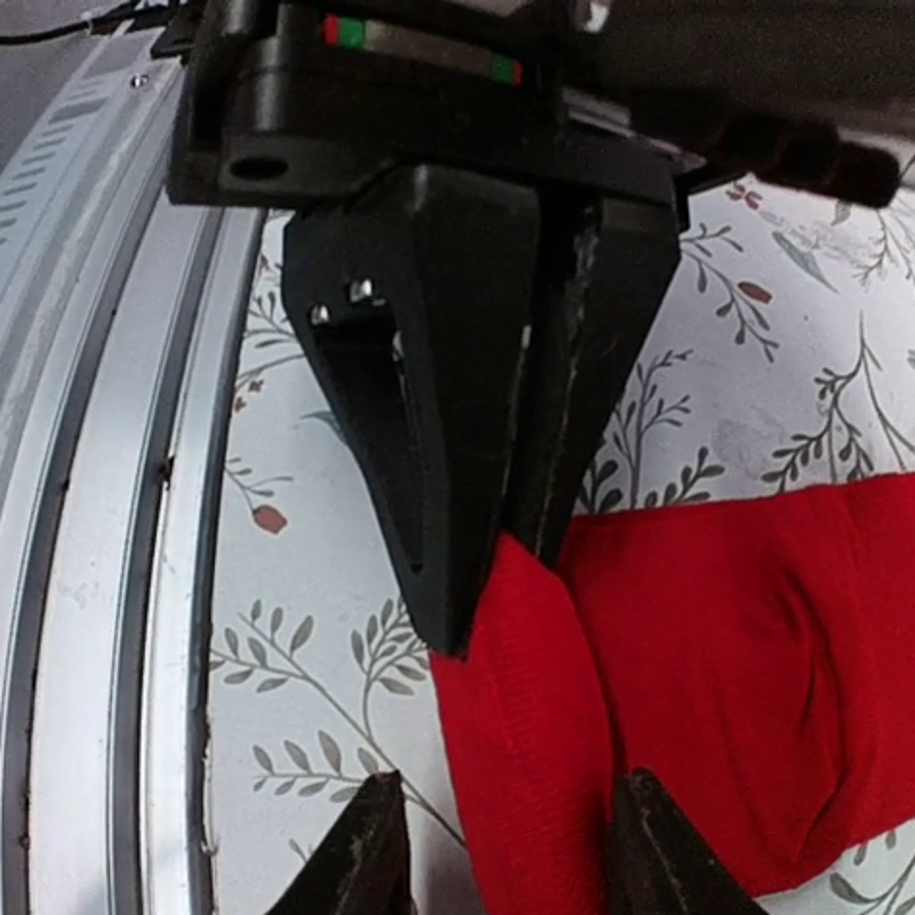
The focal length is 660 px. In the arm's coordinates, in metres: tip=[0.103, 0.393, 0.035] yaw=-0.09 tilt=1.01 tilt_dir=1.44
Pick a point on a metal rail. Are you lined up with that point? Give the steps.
Metal rail: at (74, 503)
Where the gripper would land if it went straight down: (509, 797)
Offset right in the picture ≈ -0.104 m
Offset up in the picture ≈ 0.061 m
Picture right, in the arm's axes = (cos(yaw), sin(yaw)) = (cos(-0.09), sin(-0.09)) = (0.996, -0.090)
Picture up, in the arm's axes = (-sin(yaw), cos(yaw)) = (0.090, 0.996)
Move = offset right × picture right + offset up × picture up = -0.104 × (0.996, -0.090) + 0.061 × (0.090, 0.996) = (-0.098, 0.070) m
Goal = tip + move = (0.103, 0.393) + (-0.098, 0.070) = (0.005, 0.463) m
Length of the move = √((-0.098)² + 0.070²) = 0.120 m
Lined up (within 0.02 m)? 0.120 ≥ 0.02, so no
